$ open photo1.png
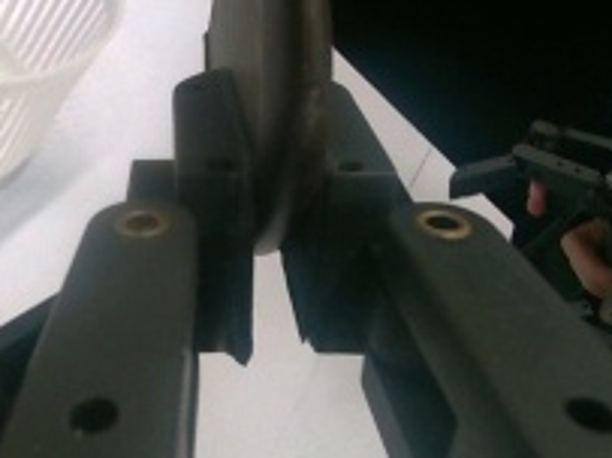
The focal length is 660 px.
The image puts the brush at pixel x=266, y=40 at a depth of three inches.
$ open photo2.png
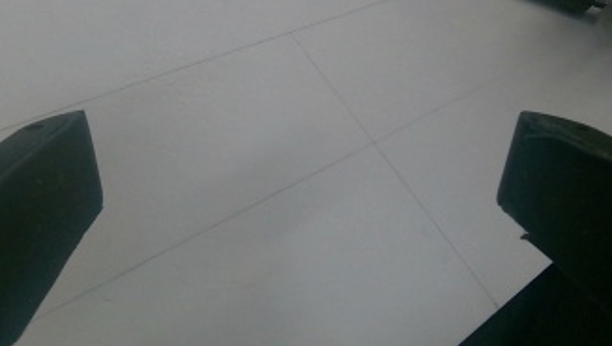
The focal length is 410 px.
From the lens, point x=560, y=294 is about nine inches away.
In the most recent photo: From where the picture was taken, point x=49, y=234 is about three inches away.
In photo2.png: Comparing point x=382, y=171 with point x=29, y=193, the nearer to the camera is point x=29, y=193.
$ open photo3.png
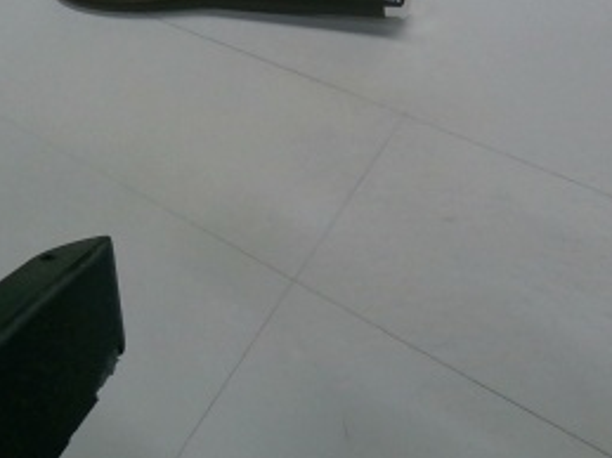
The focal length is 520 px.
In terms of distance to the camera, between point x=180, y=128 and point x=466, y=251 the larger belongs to point x=180, y=128.
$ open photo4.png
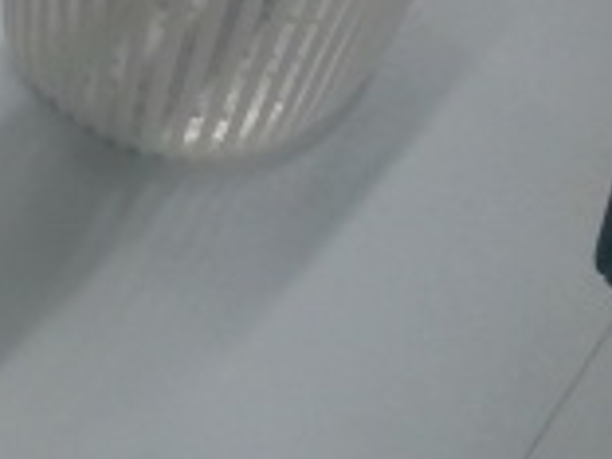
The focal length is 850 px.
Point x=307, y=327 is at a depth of nine inches.
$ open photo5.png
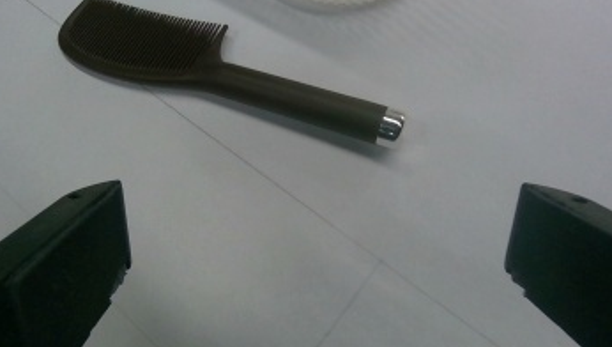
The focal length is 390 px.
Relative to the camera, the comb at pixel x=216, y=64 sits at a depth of eight inches.
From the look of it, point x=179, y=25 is nine inches from the camera.
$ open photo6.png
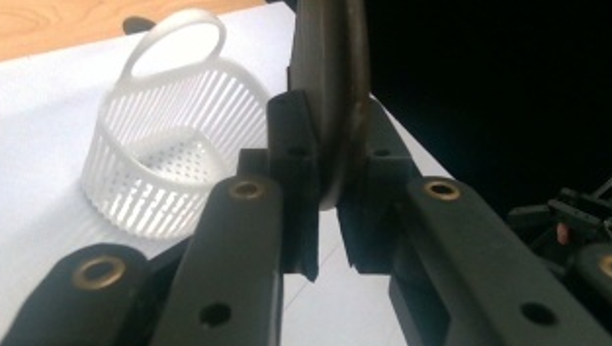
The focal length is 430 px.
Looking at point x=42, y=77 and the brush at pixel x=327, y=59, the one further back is point x=42, y=77.
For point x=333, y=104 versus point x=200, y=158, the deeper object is point x=200, y=158.
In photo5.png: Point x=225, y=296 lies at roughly seven inches from the camera.
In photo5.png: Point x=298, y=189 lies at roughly eight inches from the camera.
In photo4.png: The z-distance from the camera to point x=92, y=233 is nine inches.
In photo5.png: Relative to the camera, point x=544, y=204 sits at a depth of three inches.
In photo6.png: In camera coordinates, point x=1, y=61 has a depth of fourteen inches.
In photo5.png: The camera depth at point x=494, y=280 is seven inches.
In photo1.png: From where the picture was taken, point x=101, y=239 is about three inches away.
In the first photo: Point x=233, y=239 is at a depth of three inches.
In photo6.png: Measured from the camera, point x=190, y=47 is nineteen inches away.
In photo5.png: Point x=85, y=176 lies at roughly eight inches from the camera.
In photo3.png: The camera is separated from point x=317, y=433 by seven inches.
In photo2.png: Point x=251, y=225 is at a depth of eight inches.
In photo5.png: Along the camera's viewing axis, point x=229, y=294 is seven inches out.
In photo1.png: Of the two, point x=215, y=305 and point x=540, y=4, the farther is point x=540, y=4.
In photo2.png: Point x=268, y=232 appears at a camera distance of eight inches.
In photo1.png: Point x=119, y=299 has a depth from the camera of three inches.
